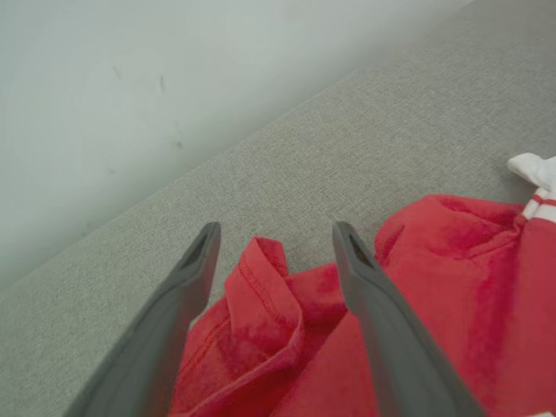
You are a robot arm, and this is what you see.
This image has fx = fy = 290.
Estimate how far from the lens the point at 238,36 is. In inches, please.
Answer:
Somewhere near 11.5 in.
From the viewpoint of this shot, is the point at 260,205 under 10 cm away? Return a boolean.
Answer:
false
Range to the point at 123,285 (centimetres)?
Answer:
Its depth is about 22.1 cm.
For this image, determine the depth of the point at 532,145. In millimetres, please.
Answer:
Approximately 203 mm.
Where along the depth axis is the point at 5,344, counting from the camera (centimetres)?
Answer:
22.4 cm from the camera.
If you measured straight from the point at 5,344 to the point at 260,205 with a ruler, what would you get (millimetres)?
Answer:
approx 245 mm
